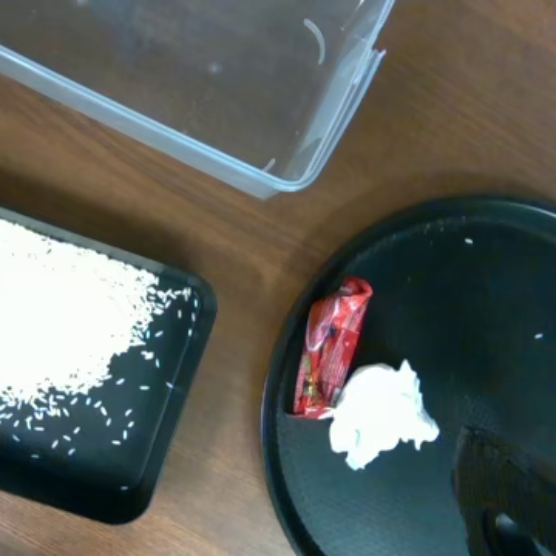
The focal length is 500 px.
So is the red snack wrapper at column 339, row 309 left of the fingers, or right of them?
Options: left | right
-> right
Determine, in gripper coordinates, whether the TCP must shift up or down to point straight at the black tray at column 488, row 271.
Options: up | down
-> down
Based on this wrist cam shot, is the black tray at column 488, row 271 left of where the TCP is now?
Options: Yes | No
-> No
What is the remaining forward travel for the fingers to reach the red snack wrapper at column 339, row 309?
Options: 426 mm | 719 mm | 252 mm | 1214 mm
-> 252 mm
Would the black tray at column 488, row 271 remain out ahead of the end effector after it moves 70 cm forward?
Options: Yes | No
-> No
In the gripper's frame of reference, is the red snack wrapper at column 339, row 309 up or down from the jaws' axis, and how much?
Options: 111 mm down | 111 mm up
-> 111 mm down
